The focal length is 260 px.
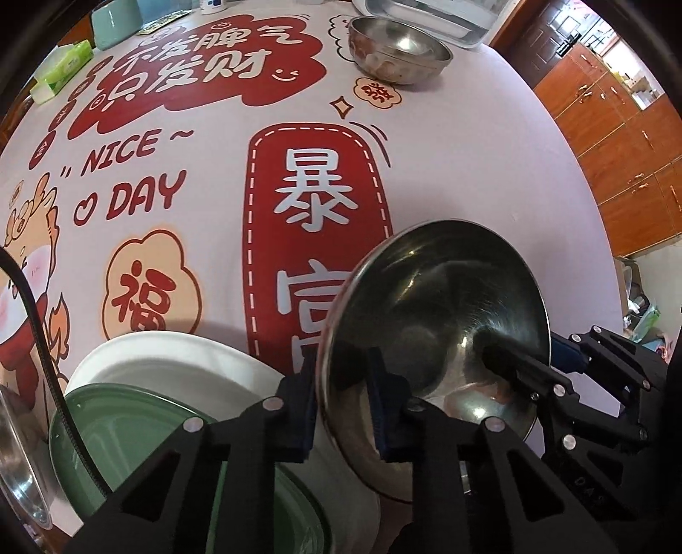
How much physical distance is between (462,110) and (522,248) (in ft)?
0.574

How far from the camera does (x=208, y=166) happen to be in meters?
0.158

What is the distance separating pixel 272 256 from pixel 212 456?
0.381 ft

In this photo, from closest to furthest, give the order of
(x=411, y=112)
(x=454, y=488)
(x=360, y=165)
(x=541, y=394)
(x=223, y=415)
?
(x=454, y=488), (x=541, y=394), (x=223, y=415), (x=360, y=165), (x=411, y=112)

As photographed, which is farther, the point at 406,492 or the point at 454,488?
the point at 406,492

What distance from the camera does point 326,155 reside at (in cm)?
17.6

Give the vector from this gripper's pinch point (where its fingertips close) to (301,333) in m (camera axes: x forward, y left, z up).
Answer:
(0.017, 0.022, 0.009)

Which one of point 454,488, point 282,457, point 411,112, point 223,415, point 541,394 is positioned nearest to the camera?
point 454,488

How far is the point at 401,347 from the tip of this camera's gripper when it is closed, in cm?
3.4

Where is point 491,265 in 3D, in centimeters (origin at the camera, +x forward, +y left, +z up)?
(11.9, -7.9, 1.2)

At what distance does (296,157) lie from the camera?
0.171 metres

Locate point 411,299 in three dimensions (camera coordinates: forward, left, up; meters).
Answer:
(0.128, -0.036, -0.005)

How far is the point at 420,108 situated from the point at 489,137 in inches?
3.60

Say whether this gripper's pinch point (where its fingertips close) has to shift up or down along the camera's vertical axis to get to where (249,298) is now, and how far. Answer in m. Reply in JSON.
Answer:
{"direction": "up", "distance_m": 0.029}

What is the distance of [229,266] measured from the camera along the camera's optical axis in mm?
148

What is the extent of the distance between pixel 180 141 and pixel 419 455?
0.801ft

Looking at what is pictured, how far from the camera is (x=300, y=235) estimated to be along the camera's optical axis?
160 millimetres

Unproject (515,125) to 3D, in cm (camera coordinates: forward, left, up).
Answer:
(25.0, -24.7, 23.0)

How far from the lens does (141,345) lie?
0.361 feet

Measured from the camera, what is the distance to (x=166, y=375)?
0.114 m

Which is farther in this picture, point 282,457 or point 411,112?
point 411,112

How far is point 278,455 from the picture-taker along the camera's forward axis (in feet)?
0.216

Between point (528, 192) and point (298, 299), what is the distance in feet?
0.867

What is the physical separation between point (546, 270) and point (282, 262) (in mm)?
243

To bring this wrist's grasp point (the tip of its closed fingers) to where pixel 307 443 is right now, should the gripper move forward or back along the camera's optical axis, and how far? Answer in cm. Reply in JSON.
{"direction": "back", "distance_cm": 6.1}

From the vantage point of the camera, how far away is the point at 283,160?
169 millimetres
